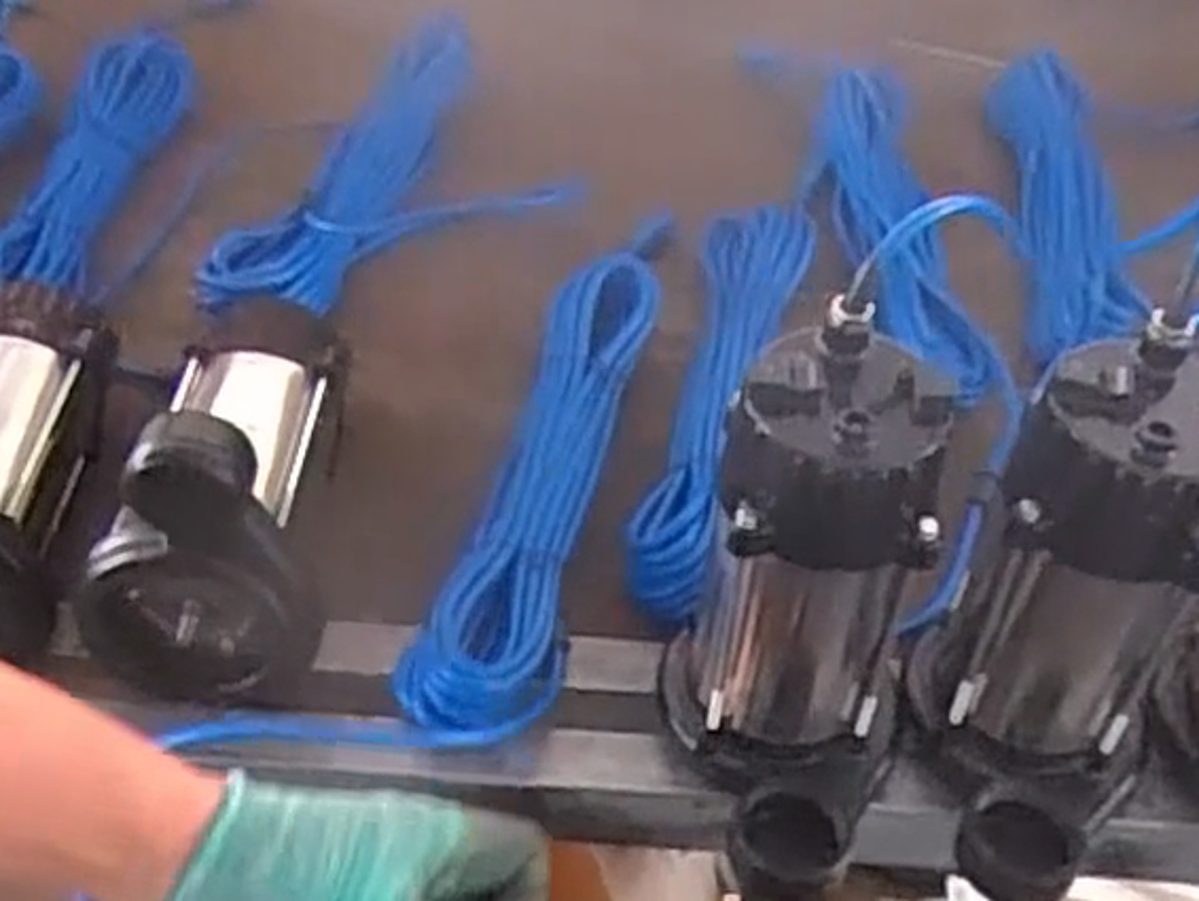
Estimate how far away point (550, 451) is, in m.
0.83
